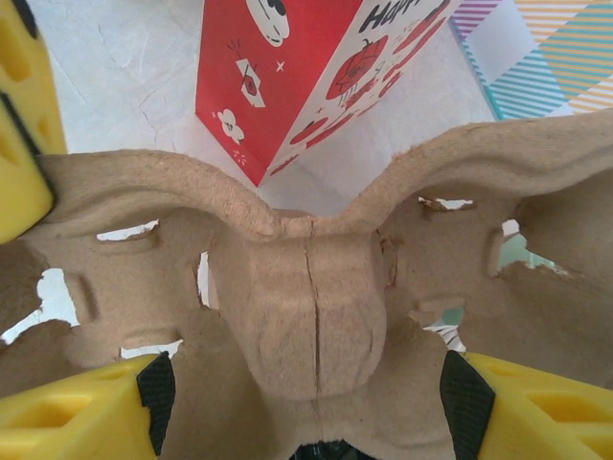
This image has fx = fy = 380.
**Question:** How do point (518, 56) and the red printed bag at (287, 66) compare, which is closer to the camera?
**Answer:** red printed bag at (287, 66)

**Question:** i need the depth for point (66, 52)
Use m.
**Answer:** 0.387

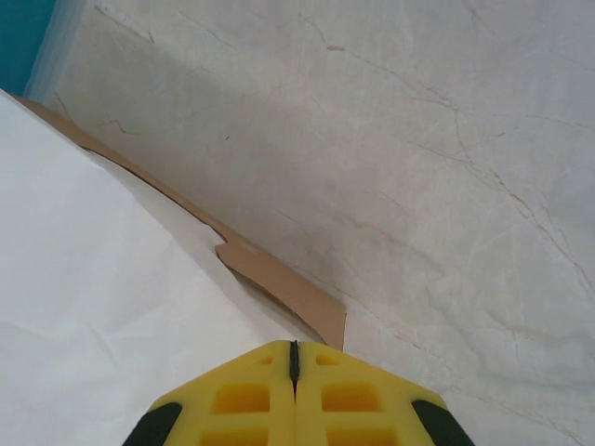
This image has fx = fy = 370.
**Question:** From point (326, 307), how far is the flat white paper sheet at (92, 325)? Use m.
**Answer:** 0.098

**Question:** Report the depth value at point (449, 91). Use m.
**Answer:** 0.169

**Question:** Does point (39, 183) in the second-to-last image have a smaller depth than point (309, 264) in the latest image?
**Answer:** yes

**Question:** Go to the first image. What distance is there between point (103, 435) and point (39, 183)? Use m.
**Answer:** 0.047

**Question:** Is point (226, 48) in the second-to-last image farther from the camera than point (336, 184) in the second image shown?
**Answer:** yes

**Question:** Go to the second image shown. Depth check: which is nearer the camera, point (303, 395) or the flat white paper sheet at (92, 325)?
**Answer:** point (303, 395)

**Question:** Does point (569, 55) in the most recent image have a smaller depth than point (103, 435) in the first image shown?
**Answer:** no

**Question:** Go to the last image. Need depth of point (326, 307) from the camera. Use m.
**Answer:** 0.171

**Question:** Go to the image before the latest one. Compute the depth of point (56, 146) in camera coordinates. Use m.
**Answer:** 0.085

